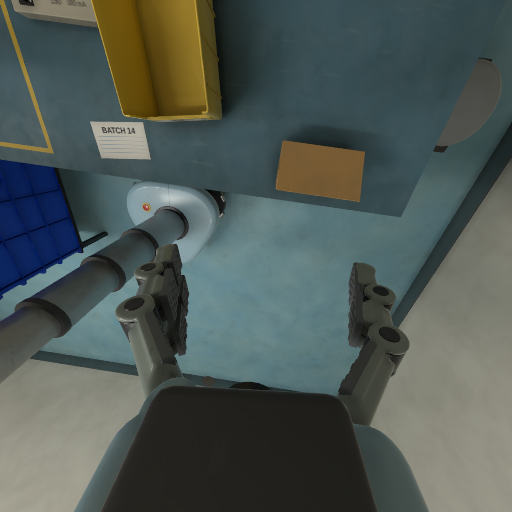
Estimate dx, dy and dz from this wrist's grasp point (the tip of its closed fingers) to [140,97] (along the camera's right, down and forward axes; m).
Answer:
(-0.226, -0.313, 0.239)

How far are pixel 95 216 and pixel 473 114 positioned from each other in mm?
2030

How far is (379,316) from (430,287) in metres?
1.647

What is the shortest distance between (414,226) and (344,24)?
126.3 centimetres

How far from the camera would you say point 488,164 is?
1.068 metres

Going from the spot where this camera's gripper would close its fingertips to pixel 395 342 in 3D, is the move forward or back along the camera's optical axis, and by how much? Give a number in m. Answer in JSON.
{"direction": "back", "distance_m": 0.064}

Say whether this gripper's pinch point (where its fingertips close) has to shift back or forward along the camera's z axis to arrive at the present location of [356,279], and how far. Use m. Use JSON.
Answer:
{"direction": "back", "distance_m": 0.025}

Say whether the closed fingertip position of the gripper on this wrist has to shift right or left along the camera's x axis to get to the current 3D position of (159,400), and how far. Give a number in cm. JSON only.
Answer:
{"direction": "left", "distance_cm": 2.2}

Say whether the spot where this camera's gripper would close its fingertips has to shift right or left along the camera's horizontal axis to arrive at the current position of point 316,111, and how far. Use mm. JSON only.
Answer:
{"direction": "right", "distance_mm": 120}

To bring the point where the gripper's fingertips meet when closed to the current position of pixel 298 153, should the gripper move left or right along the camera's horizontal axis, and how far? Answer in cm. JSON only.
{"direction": "right", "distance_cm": 7.4}

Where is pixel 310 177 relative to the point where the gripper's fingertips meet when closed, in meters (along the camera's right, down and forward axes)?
(0.095, -0.158, 0.231)

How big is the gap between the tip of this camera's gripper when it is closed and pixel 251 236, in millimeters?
1263

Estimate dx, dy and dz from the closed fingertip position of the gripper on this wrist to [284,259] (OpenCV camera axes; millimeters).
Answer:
(200, 14, 1319)

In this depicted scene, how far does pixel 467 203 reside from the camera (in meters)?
1.149

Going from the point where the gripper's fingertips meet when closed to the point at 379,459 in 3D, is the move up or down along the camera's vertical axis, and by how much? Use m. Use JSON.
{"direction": "down", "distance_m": 0.029}

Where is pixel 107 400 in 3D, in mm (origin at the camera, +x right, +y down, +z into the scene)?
(-1445, 1406, 1963)

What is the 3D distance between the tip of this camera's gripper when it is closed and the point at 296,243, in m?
1.284

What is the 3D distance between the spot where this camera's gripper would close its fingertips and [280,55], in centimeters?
46.4

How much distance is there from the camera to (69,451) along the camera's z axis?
5.356ft

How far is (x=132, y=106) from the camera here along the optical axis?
0.363 m
